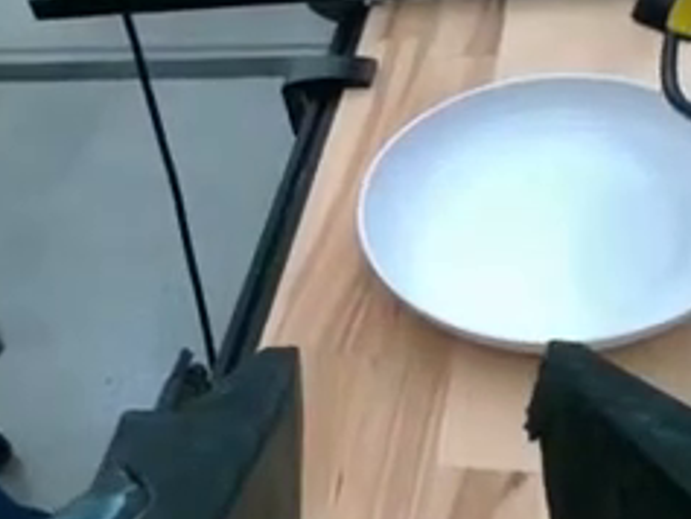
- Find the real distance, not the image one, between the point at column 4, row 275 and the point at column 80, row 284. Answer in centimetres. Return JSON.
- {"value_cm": 15.5}
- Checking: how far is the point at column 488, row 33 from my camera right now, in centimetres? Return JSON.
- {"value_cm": 62.2}
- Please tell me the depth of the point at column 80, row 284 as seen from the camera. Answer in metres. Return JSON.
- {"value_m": 1.565}
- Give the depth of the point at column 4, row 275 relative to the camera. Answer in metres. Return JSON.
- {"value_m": 1.617}
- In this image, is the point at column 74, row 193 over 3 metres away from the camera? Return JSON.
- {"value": false}
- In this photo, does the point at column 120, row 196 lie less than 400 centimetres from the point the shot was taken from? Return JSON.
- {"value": true}
